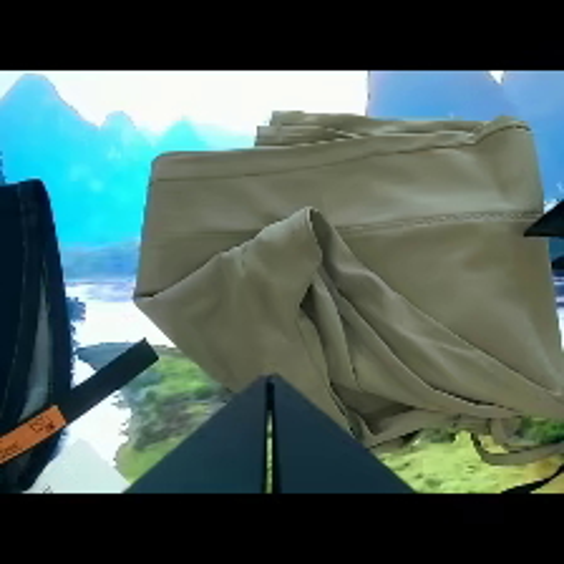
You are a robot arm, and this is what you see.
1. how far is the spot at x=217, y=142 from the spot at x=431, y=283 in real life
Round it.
roughly 24 centimeters
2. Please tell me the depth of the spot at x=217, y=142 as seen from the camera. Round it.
roughly 56 centimeters
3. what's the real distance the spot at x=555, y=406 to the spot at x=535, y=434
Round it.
roughly 5 centimeters
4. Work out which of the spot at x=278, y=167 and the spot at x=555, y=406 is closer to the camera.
the spot at x=555, y=406
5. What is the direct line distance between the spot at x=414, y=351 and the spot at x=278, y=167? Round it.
roughly 19 centimeters
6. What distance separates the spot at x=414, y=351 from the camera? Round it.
roughly 42 centimeters
